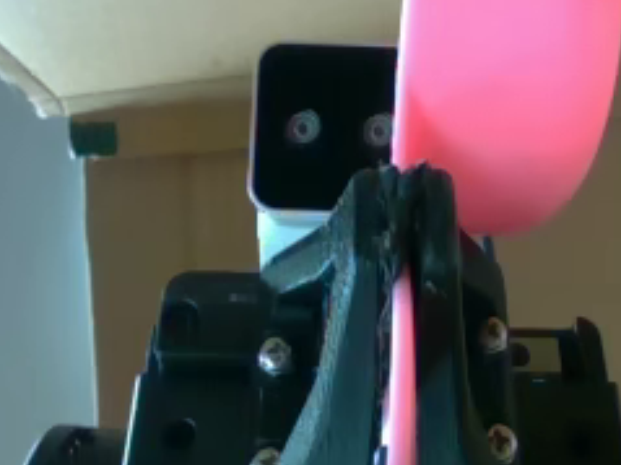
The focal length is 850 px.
**Question:** How far away from the viewer does point x=284, y=297 sit?
A) 0.07m
B) 0.73m
C) 0.16m
D) 0.34m
**Answer:** C

**Question:** Quick check: how far is point x=357, y=100 from point x=29, y=227?
A) 2.29m
B) 1.19m
**Answer:** A

**Question:** How far is point x=284, y=297 located from point x=24, y=206?
A) 1.28m
B) 2.33m
**Answer:** B

